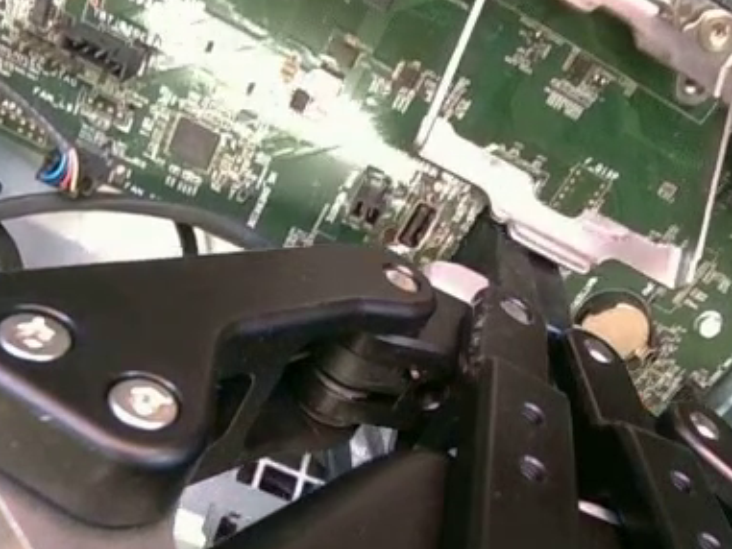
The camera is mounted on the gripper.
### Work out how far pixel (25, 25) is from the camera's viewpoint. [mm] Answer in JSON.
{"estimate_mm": 191}

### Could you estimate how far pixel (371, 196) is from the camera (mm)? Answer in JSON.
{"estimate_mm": 201}

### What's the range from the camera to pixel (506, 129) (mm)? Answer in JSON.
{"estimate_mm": 188}

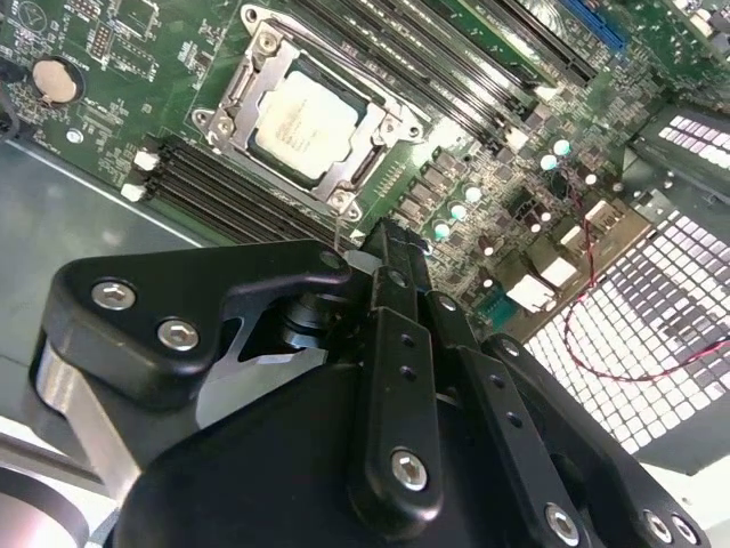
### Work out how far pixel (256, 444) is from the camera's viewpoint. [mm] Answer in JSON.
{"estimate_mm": 63}

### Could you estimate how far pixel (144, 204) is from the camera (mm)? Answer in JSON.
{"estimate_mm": 254}

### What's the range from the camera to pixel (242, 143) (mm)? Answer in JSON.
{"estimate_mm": 230}

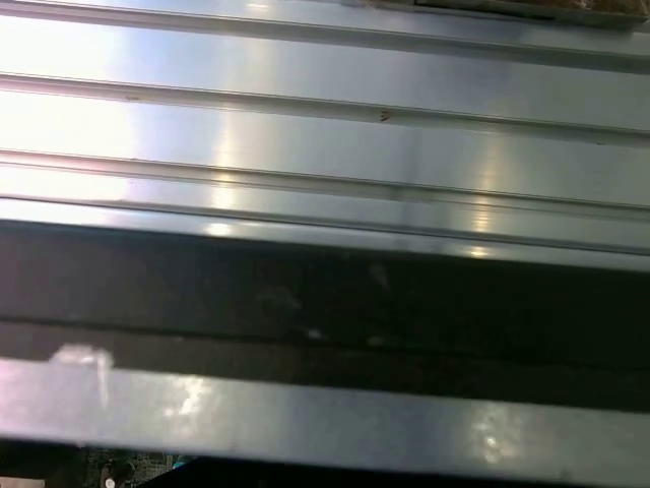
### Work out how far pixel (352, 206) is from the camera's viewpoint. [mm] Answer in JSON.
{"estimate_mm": 213}

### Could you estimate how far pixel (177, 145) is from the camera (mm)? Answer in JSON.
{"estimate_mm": 210}

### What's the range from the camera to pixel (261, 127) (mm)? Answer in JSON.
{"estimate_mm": 211}

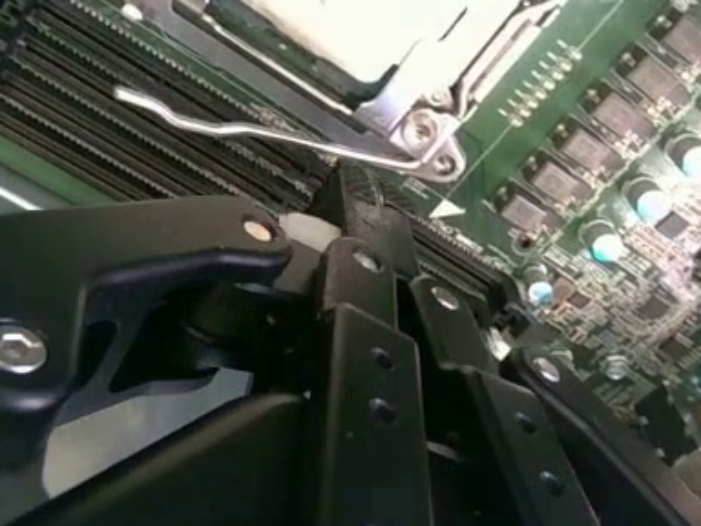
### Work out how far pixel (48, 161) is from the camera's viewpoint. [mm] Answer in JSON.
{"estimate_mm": 172}

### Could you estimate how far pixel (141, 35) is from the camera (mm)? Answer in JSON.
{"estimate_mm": 158}

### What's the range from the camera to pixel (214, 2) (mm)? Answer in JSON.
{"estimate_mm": 150}

